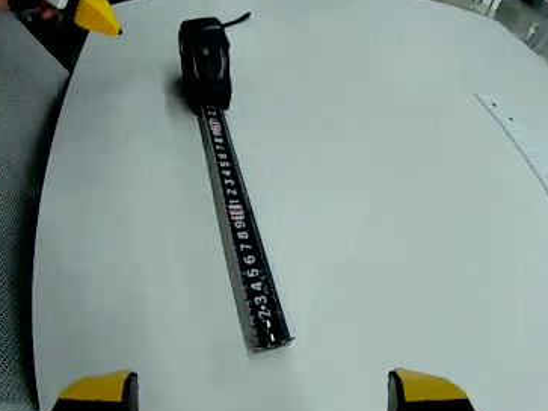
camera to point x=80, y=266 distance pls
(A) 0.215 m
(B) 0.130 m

A

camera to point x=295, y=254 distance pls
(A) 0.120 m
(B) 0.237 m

B

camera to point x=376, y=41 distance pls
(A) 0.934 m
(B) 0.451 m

B

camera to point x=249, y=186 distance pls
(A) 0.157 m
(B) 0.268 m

B

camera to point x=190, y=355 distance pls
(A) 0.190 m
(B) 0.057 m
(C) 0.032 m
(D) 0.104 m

A

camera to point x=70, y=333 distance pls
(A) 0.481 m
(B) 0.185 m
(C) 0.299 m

B

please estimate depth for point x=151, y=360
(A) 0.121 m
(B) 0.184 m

B

